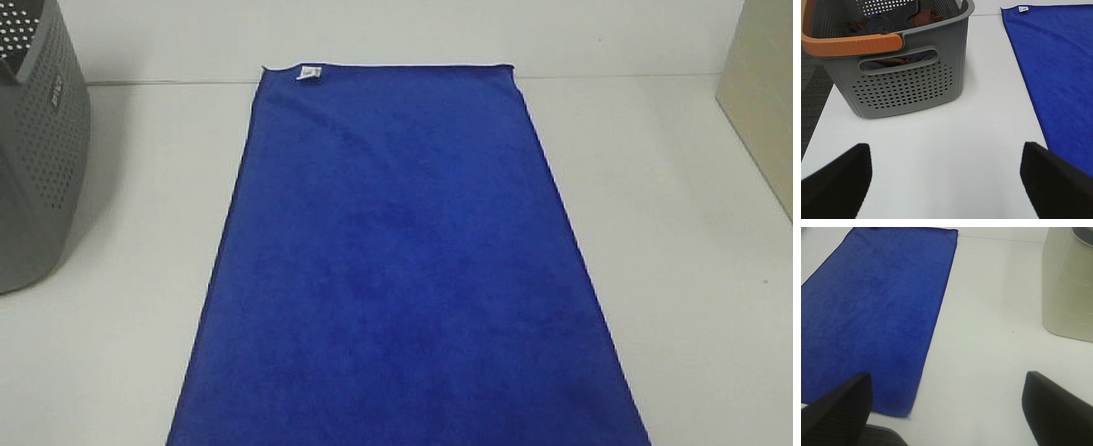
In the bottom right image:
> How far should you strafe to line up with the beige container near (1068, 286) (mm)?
199 mm right
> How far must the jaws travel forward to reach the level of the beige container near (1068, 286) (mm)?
roughly 264 mm
